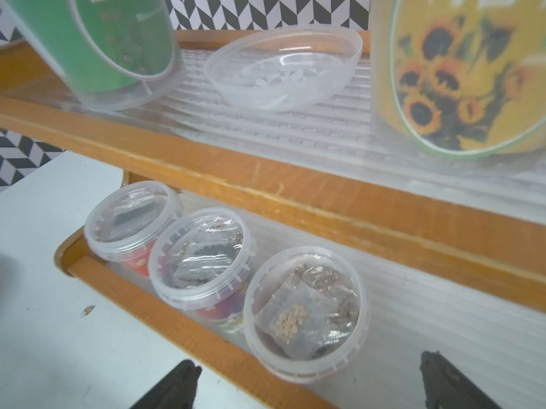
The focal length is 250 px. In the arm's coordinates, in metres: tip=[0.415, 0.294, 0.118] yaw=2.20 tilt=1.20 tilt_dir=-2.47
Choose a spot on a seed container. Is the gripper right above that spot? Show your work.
Seed container: at (305, 314)
Spot straight below the gripper: (297, 378)
Gap right in the image ≈ 0.006 m
Gap up in the image ≈ 0.028 m
Image right, in the arm's axes = (cos(yaw), sin(yaw)) = (cos(2.20), sin(2.20)) = (-0.589, 0.808)
Image up, in the arm's axes = (-sin(yaw), cos(yaw)) = (-0.808, -0.589)
Move = gap right × image right + gap up × image up = 0.006 × (-0.589, 0.808) + 0.028 × (-0.808, -0.589) = (-0.026, -0.012) m
New position = tip + move = (0.415, 0.294) + (-0.026, -0.012) = (0.389, 0.282) m
Length of the move = √((-0.026)² + (-0.012)²) = 0.029 m
Lined up (within 0.02 m)? 0.029 ≥ 0.02, so no
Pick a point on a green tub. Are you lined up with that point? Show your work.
Green tub: at (114, 43)
Spot straight below the gripper: (297, 378)
Gap right in the image ≈ -0.077 m
Gap up in the image ≈ 0.112 m
Image right, in the arm's axes = (cos(yaw), sin(yaw)) = (cos(2.20), sin(2.20)) = (-0.589, 0.808)
Image up, in the arm's axes = (-sin(yaw), cos(yaw)) = (-0.808, -0.589)
Move = gap right × image right + gap up × image up = -0.077 × (-0.589, 0.808) + 0.112 × (-0.808, -0.589) = (-0.045, -0.128) m
New position = tip + move = (0.415, 0.294) + (-0.045, -0.128) = (0.370, 0.166) m
Length of the move = √((-0.045)² + (-0.128)²) = 0.136 m
Lined up (within 0.02 m)? 0.136 ≥ 0.02, so no
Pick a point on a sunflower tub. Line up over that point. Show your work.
Sunflower tub: at (489, 70)
Spot straight below the gripper: (297, 378)
Gap right in the image ≈ 0.053 m
Gap up in the image ≈ 0.035 m
Image right, in the arm's axes = (cos(yaw), sin(yaw)) = (cos(2.20), sin(2.20)) = (-0.589, 0.808)
Image up, in the arm's axes = (-sin(yaw), cos(yaw)) = (-0.808, -0.589)
Move = gap right × image right + gap up × image up = 0.053 × (-0.589, 0.808) + 0.035 × (-0.808, -0.589) = (-0.059, 0.022) m
New position = tip + move = (0.415, 0.294) + (-0.059, 0.022) = (0.356, 0.316) m
Length of the move = √((-0.059)² + 0.022²) = 0.063 m
Already lined up (within 0.02 m)? 0.063 ≥ 0.02, so no
